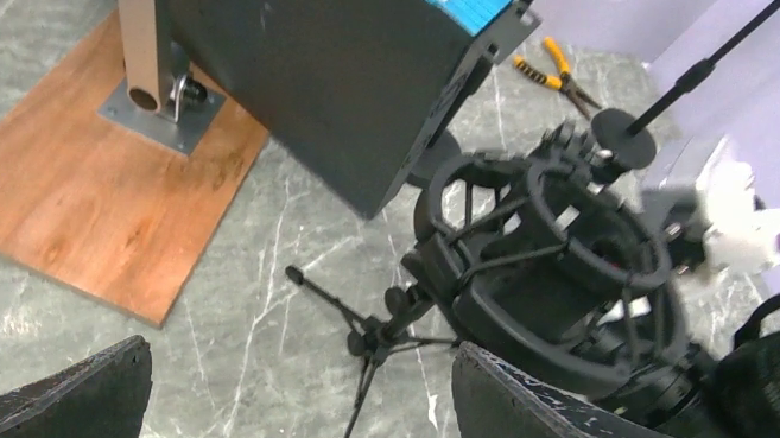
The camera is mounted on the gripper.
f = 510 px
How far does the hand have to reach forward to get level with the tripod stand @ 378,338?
17.0 cm from the fingertips.

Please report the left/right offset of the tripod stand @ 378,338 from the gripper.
Around 5.3 cm to the right.

